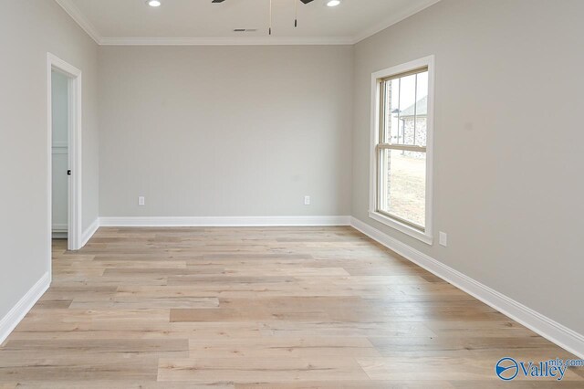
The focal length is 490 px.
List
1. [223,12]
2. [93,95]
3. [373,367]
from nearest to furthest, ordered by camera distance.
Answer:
[373,367], [223,12], [93,95]

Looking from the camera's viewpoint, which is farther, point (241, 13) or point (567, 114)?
point (241, 13)

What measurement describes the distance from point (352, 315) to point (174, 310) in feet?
4.07

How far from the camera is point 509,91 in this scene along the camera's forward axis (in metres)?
3.37

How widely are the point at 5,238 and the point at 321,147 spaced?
4.41m

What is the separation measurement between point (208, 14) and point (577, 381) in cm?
455

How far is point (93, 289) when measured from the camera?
153 inches

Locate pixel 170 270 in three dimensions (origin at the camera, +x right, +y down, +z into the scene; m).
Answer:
(-1.11, 0.70, 4.45)

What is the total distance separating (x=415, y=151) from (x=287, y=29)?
232 centimetres

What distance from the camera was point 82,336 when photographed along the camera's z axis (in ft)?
9.64

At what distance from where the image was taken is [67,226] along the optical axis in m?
5.69

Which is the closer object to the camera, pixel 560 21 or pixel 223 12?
pixel 560 21

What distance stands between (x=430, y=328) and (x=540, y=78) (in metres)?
1.72

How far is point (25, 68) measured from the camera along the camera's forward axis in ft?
11.2

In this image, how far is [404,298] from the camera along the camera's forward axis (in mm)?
3740

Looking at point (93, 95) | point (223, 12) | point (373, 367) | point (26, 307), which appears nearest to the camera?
point (373, 367)

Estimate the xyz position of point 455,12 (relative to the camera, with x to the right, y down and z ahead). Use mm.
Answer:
(1364, -1516, 4055)

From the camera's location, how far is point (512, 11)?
10.9ft

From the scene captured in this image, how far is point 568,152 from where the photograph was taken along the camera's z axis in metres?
2.84

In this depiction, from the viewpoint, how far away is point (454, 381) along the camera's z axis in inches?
96.1

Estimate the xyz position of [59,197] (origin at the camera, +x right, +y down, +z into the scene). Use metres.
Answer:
(-2.72, 0.04, 5.70)

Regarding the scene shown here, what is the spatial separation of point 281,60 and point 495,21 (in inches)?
138

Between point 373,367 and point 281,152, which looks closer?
point 373,367
